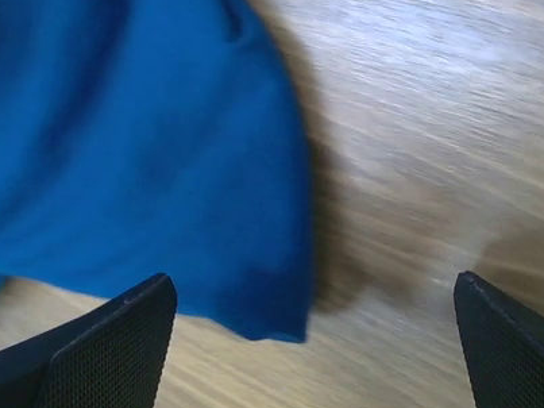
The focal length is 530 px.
The depth of pixel (11, 296) is 11.5 inches.
Pixel (103, 83) lies at a distance from pixel (443, 328) of about 5.4 inches.
The 3D distance between pixel (11, 296) and pixel (189, 323) comes to 4.9 inches.
Along the camera's viewing axis, pixel (189, 323) is 8.7 inches out.
The segment joining pixel (336, 328) and pixel (265, 288) has a length of 1.2 inches.
Along the camera's viewing axis, pixel (443, 328) is 6.3 inches out.
